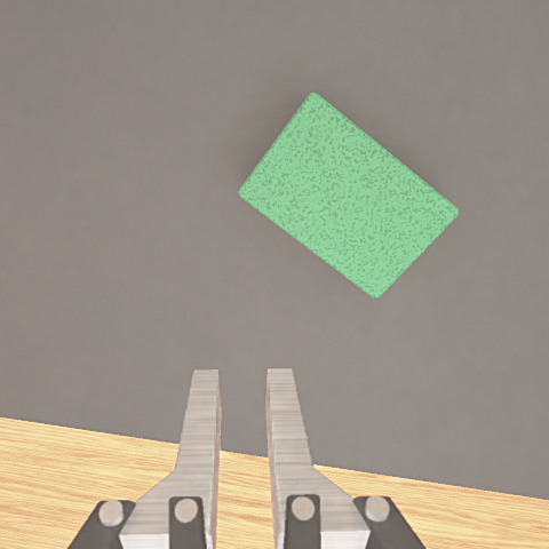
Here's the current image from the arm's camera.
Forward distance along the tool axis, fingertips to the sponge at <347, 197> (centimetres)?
10.0 cm.
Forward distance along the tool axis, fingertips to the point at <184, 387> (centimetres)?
10.2 cm.
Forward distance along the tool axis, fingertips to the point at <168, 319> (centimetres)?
11.5 cm.
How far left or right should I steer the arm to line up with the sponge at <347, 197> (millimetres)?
48 mm right.
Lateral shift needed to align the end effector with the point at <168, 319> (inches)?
1.7 in left.
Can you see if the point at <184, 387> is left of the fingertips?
Yes.
